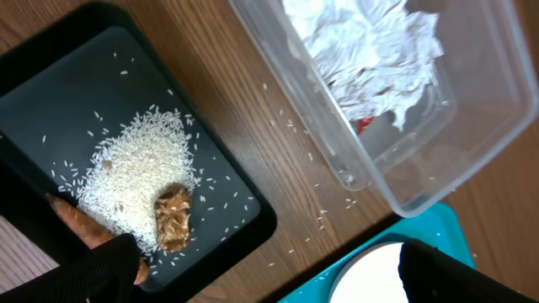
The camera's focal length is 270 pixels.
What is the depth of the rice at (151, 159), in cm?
28.8
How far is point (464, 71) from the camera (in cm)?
30.6
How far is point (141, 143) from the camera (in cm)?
27.9
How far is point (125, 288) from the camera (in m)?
0.09
